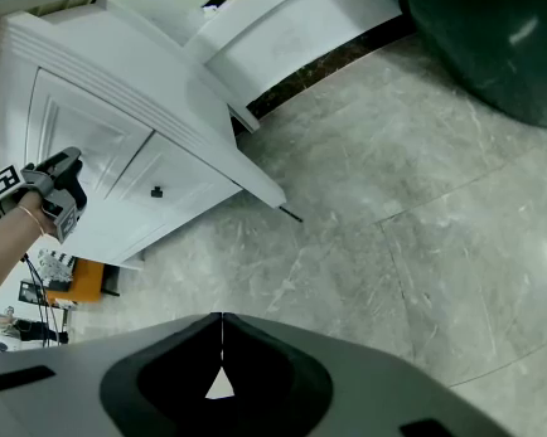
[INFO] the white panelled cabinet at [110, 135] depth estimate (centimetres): 24.7
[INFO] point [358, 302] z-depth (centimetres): 41.8
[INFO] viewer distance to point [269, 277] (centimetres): 54.8
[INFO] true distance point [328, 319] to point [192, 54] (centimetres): 89.8
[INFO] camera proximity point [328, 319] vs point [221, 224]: point [328, 319]
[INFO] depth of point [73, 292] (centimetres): 71.6
